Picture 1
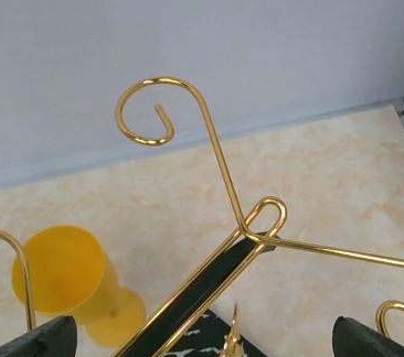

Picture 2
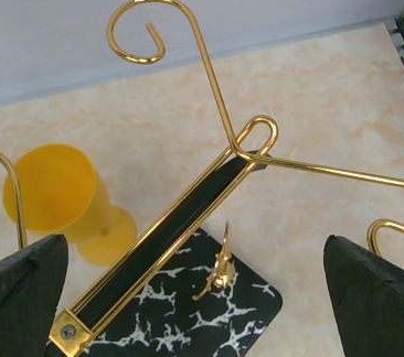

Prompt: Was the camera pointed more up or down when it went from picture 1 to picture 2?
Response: Down

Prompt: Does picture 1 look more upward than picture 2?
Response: Yes

